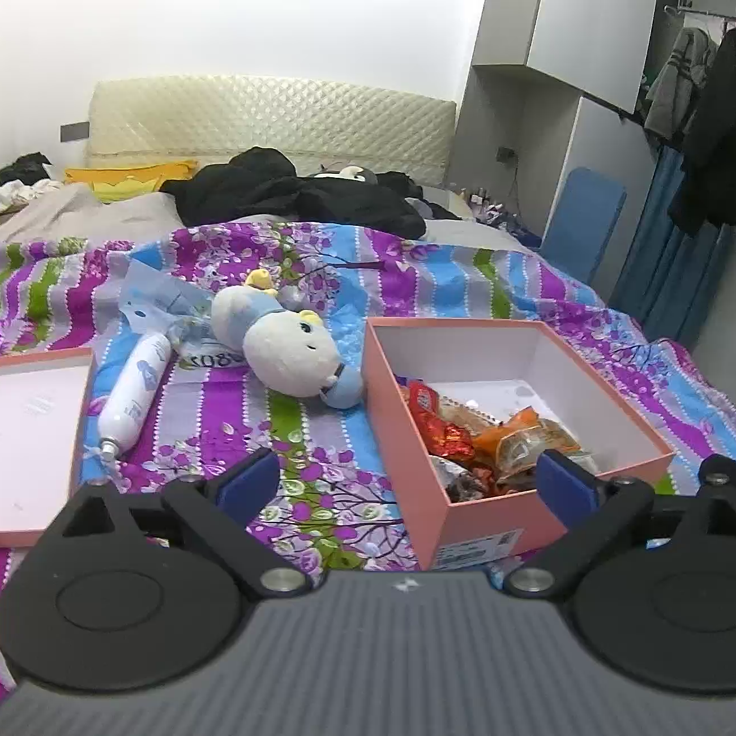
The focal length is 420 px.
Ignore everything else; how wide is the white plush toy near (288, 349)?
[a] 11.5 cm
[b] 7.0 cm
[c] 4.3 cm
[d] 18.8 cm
a
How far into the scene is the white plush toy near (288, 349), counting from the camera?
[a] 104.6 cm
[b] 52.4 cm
b
